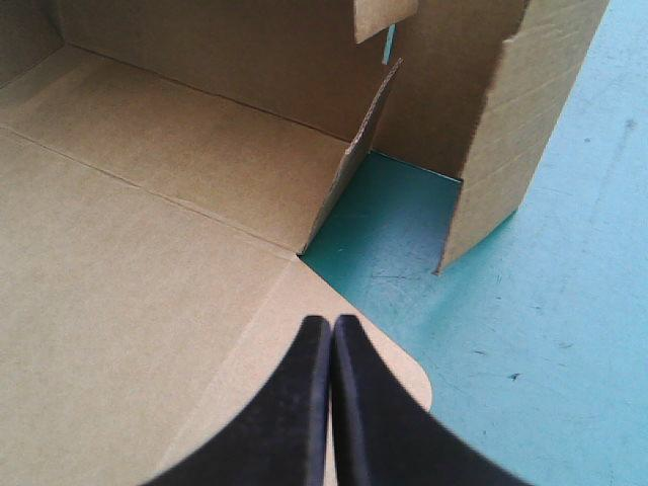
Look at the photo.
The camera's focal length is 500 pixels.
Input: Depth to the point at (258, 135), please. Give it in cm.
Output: ~35 centimeters
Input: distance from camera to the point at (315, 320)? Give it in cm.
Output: ~11 centimeters
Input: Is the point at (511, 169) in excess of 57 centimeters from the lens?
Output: no
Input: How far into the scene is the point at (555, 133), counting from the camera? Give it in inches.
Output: ~14 inches
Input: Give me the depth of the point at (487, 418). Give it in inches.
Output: ~9 inches
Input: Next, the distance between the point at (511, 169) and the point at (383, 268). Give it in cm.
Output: ~9 centimeters
